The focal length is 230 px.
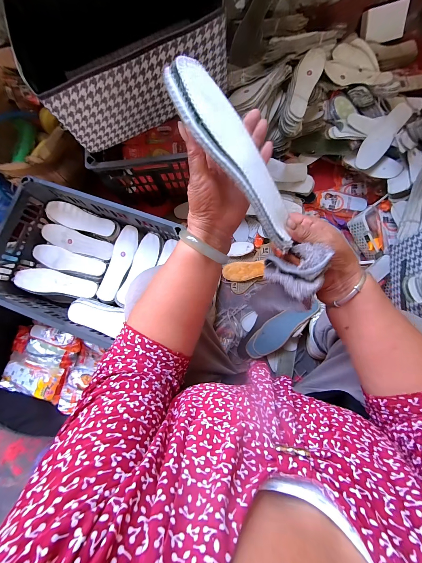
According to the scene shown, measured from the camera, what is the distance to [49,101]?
0.474 m

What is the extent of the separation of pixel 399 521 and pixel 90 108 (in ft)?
2.508

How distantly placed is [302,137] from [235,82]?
0.967 feet

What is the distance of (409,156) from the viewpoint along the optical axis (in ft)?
2.302

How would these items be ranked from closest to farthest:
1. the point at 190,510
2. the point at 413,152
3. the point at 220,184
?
1. the point at 190,510
2. the point at 220,184
3. the point at 413,152

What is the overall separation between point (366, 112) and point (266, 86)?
35.4 centimetres

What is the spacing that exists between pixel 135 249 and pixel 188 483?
621 millimetres

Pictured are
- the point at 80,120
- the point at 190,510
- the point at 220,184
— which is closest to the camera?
the point at 190,510

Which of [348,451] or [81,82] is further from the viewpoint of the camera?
[81,82]

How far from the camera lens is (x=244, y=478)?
7.41 inches

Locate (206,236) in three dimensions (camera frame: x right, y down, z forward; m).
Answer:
(-0.006, -0.056, 0.290)

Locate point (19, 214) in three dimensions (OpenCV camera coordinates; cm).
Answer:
(-54.2, -18.9, 65.8)

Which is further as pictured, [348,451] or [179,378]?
[179,378]

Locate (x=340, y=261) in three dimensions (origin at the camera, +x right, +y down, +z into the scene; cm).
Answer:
(15.4, -2.4, 27.7)

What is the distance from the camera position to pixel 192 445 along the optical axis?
21.0 centimetres

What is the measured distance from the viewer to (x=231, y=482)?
0.586 feet

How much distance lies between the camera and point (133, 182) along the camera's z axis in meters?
0.749

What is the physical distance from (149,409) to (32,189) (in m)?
0.716

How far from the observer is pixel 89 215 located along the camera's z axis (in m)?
0.729

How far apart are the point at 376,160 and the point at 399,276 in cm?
37.9

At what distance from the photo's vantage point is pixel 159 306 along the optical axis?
294 mm

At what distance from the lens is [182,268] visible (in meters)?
0.291

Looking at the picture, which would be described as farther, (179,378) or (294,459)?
(179,378)
